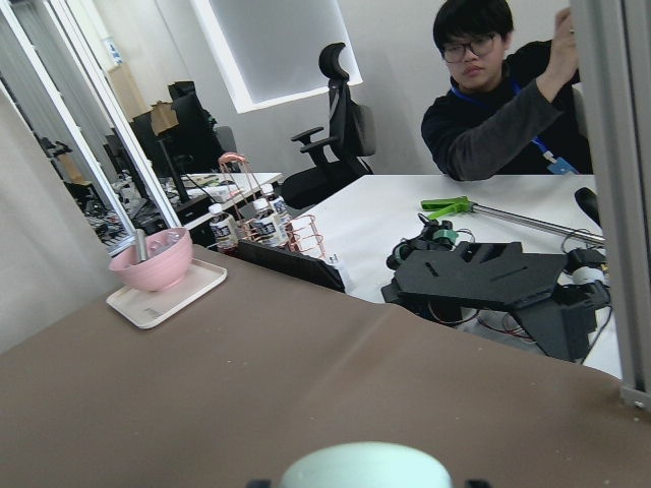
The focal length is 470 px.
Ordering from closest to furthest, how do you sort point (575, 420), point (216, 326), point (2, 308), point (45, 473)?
1. point (575, 420)
2. point (45, 473)
3. point (216, 326)
4. point (2, 308)

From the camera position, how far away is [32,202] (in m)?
1.136

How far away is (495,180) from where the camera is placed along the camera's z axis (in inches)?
41.18

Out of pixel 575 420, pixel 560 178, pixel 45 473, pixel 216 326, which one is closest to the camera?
pixel 575 420

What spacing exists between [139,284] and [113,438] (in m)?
0.364

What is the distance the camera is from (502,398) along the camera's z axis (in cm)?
45.7

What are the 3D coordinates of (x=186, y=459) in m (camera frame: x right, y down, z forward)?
(-0.156, 0.244, 0.526)

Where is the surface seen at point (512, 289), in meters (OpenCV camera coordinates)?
(0.226, 0.057, 0.570)

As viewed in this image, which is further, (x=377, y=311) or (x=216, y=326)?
(x=216, y=326)

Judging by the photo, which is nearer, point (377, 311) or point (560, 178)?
point (377, 311)

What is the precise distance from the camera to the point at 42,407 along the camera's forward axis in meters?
0.711

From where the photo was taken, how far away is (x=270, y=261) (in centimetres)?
84.4

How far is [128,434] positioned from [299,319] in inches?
10.37

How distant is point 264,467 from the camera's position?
48.2 centimetres

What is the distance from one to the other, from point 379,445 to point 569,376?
38.1cm

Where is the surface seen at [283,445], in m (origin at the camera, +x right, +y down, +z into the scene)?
(-0.045, 0.216, 0.498)

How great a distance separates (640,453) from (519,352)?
144mm

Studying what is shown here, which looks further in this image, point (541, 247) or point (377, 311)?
point (541, 247)

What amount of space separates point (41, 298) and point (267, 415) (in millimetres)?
829

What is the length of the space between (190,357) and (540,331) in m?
0.475

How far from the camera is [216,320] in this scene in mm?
752

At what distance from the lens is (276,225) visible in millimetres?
942

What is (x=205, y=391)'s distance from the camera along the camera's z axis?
0.613 m
